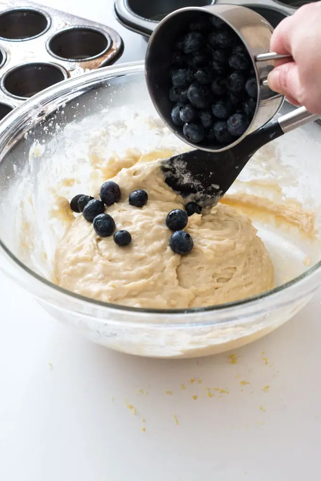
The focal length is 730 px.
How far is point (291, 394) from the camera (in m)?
0.432
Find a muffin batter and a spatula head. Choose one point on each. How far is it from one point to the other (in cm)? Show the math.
Muffin batter: at (152, 255), depth ~ 45.4 cm
Spatula head: at (215, 167), depth ~ 48.3 cm
Offset in the image plane ~ 7.1 cm
Depth offset = 48.3 - 45.4 = 2.9 cm
Total distance = sqrt(offset in the image plane**2 + depth offset**2) = sqrt(7.1**2 + 2.9**2) = 7.7 cm
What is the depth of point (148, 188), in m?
0.490
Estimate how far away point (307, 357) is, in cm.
44.9
